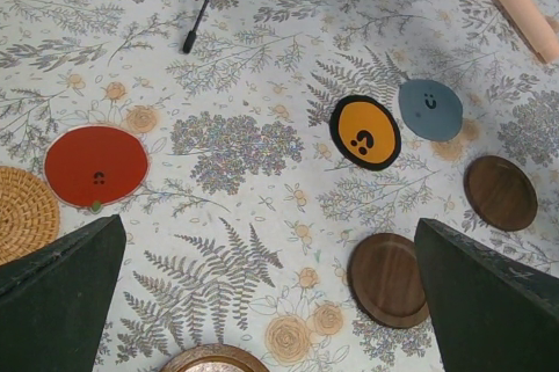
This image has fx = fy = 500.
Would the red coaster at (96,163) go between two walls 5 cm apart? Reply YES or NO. NO
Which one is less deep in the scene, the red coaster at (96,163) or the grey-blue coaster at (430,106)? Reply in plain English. The nearer one is the red coaster.
